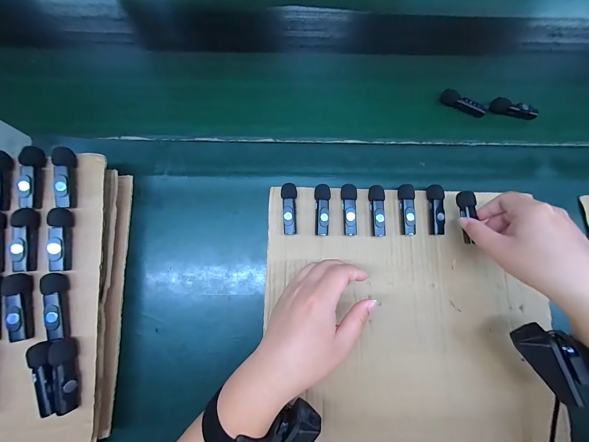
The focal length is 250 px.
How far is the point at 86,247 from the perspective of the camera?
0.27m

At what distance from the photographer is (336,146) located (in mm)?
352

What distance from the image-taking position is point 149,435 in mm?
281

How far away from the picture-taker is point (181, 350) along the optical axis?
0.30 metres

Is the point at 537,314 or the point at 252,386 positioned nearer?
the point at 252,386

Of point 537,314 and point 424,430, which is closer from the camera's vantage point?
point 424,430

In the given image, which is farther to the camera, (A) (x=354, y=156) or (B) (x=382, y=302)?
(A) (x=354, y=156)

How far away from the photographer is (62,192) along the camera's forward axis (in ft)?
0.87

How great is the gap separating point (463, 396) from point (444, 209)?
0.717 feet

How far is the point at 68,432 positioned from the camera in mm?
236

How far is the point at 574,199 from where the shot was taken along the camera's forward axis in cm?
34.2

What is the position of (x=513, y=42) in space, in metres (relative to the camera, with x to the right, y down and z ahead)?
(0.398, -0.325, 0.462)

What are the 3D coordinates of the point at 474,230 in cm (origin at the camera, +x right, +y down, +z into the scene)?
(20.0, 1.0, 28.1)

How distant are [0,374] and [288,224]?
0.32 metres

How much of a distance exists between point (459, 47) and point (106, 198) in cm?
65.1

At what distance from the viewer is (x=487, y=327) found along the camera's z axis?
30.6cm

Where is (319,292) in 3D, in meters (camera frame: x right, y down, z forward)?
(0.022, 0.064, 0.225)

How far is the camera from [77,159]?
281mm

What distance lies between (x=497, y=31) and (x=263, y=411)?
27.03 inches

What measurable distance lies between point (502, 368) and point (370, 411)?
0.16 metres

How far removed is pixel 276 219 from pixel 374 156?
0.16 meters

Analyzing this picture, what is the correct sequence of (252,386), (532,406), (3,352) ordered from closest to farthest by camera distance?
(252,386) → (3,352) → (532,406)

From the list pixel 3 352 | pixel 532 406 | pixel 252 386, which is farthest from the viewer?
pixel 532 406
